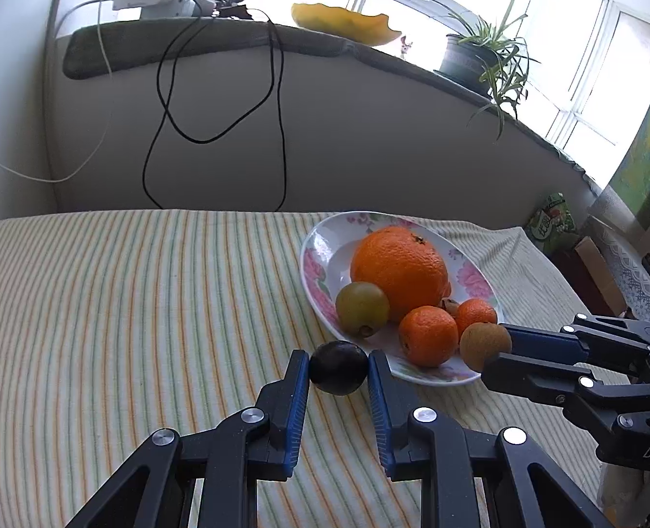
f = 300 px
Tell me the distance from the camera to the surface at (332, 50).
35.2 cm
Tell me the distance from the camera to the surface at (243, 399).
15.5 cm
Tell me the distance from the camera to the surface at (401, 345).
18.1 cm
Tell me the distance from the camera to the surface at (403, 303).
19.1 cm
Tell me the distance from the camera to the surface at (271, 63).
34.5 cm
Tell me the distance from the camera to the surface at (285, 222).
28.9 cm
Please verify whether the lens is less than 80 cm from the surface at (535, 254). Return a boolean.
true
How far would I have to move to get from the surface at (285, 222) to the surface at (243, 399) in a straight line?
17.9 cm
